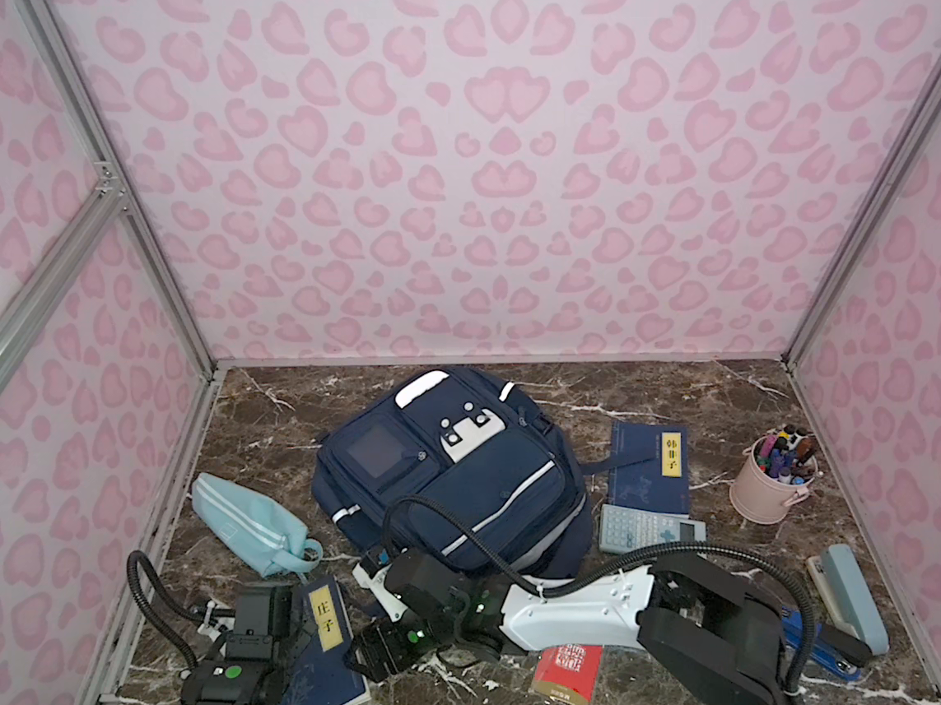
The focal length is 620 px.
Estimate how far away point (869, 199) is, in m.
0.989
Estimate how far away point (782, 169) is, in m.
0.972
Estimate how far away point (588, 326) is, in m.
1.212
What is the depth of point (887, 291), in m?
1.008
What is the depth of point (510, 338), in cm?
123.8
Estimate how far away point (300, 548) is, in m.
0.922
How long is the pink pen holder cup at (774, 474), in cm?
16.5
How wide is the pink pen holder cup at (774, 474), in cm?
11.5
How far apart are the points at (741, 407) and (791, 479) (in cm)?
26.4
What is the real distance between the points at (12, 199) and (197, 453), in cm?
48.9
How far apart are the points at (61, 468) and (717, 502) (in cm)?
99.8
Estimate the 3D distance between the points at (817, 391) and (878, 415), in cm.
17.6
